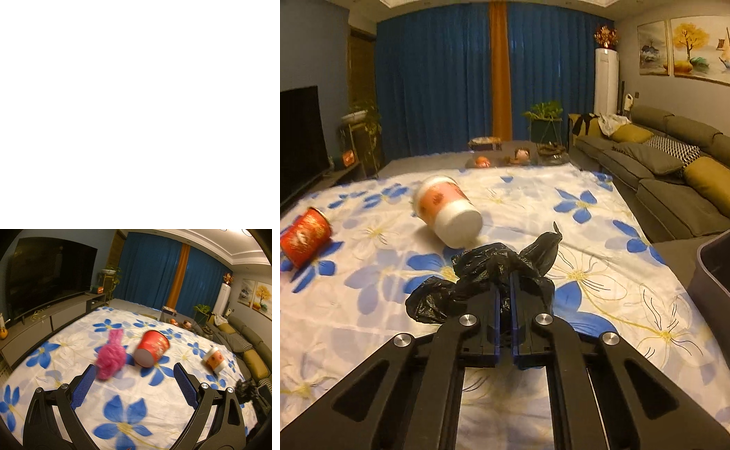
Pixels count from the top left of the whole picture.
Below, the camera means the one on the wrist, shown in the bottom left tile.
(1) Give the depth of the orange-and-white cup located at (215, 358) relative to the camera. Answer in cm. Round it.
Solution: 25 centimetres
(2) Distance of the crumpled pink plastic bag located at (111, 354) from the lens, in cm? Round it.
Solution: 18 centimetres
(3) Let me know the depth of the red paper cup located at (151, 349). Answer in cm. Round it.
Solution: 22 centimetres
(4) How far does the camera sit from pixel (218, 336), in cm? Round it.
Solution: 150 centimetres
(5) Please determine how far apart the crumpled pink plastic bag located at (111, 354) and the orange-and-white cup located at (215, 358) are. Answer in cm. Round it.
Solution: 31 centimetres
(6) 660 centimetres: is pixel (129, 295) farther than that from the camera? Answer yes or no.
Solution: no
